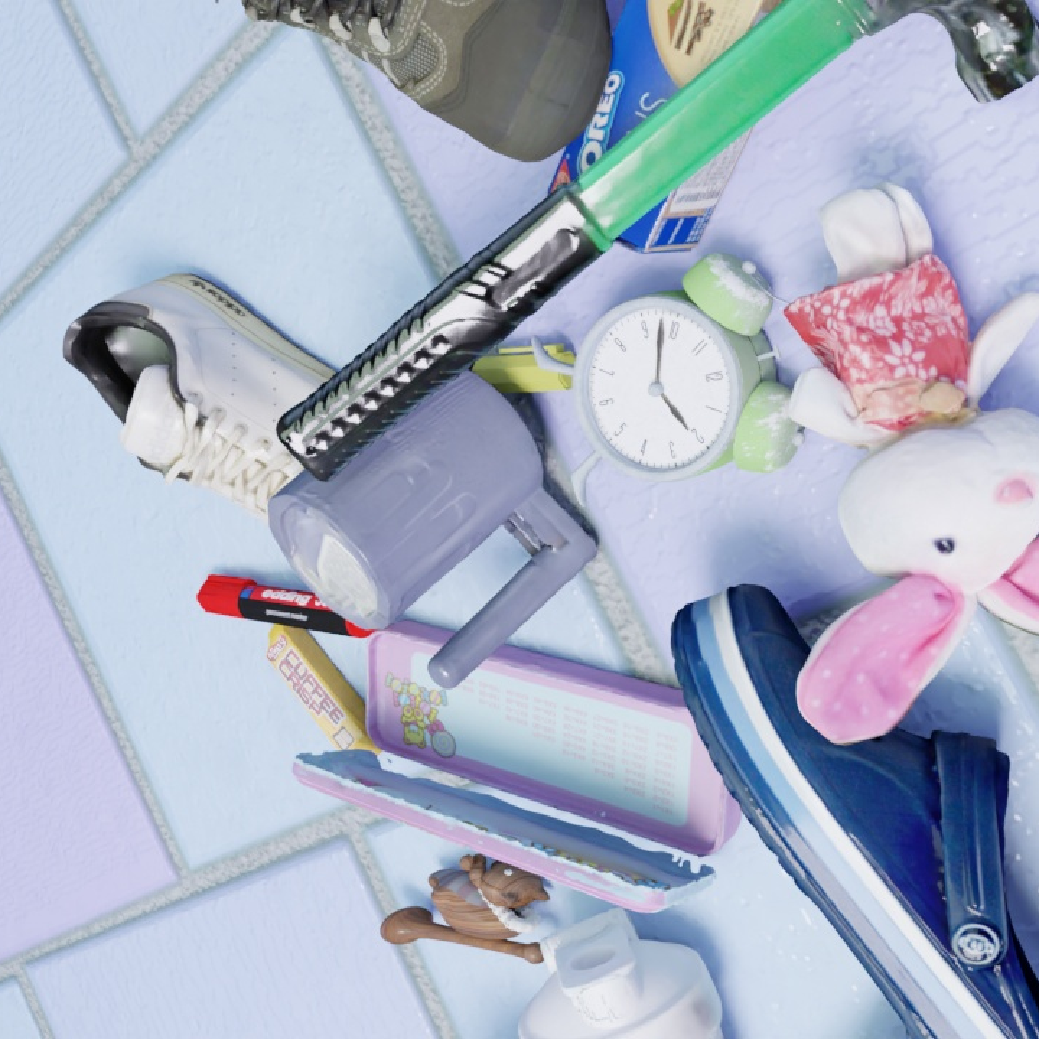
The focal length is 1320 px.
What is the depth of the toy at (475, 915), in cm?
70.2
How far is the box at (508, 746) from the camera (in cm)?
63.8
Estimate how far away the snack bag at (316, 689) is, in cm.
75.1
